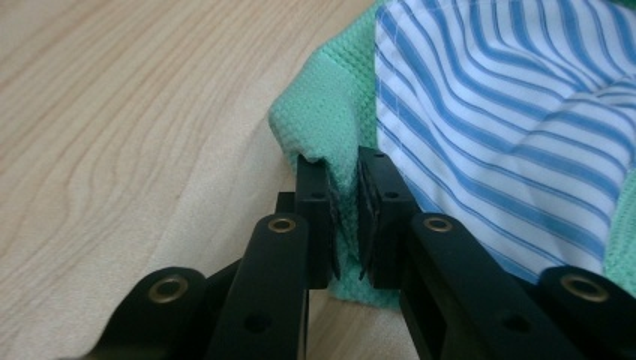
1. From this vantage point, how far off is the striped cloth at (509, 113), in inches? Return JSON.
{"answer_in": 4.6}
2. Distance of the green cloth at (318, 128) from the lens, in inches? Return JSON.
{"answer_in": 3.8}
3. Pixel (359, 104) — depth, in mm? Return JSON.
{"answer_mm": 112}
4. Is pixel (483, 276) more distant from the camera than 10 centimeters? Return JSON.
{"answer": false}
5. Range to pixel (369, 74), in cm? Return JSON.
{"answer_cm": 11.5}
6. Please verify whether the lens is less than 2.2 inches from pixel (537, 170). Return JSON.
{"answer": false}
